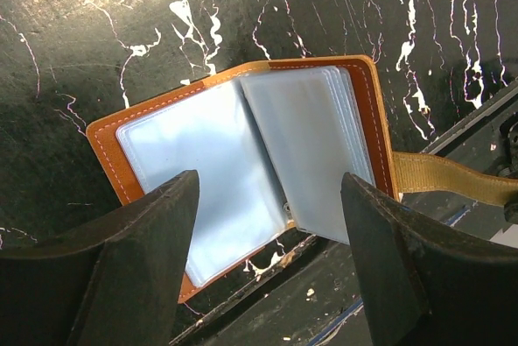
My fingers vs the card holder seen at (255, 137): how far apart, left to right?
0.8 cm to the left
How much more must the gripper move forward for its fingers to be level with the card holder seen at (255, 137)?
3.6 cm
